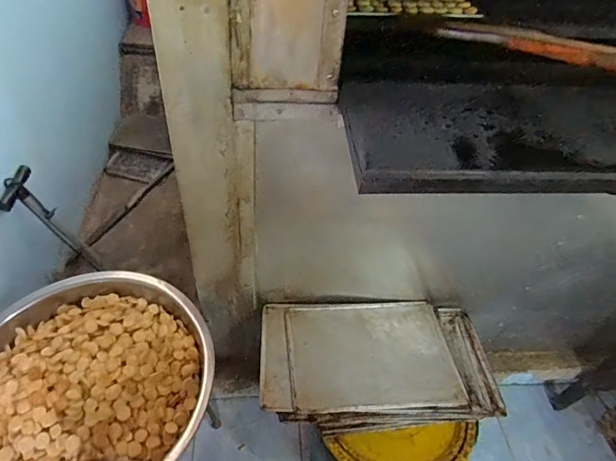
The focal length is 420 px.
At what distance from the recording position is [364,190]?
2.172 ft

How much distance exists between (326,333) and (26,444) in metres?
0.788

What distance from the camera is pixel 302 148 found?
1.250 m

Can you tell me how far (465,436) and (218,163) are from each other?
37.95 inches

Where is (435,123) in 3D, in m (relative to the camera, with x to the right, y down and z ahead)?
(0.217, -0.182, 0.724)

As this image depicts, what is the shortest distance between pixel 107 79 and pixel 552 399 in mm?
2788

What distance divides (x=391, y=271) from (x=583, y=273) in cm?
64.3

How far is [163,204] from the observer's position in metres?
1.773

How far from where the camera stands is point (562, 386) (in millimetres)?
1810

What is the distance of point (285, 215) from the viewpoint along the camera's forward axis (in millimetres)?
1284

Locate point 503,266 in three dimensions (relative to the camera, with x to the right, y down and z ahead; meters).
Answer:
(0.738, 0.138, 1.615)

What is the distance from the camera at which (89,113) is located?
82.08 inches

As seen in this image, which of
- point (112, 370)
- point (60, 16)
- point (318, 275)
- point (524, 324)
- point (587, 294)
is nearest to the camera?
point (112, 370)

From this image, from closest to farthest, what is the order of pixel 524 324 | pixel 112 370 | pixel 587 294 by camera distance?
pixel 112 370 → pixel 587 294 → pixel 524 324

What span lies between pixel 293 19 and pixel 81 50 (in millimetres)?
1813

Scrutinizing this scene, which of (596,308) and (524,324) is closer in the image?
(596,308)

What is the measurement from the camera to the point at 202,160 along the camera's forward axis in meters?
0.893

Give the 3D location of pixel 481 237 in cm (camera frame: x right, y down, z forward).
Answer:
(65.1, 2.7, 160.7)

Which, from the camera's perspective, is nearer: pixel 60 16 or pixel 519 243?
pixel 519 243

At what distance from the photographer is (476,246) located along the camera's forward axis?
1646 millimetres

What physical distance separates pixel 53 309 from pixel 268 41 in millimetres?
1002

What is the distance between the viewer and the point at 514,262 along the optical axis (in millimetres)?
1576
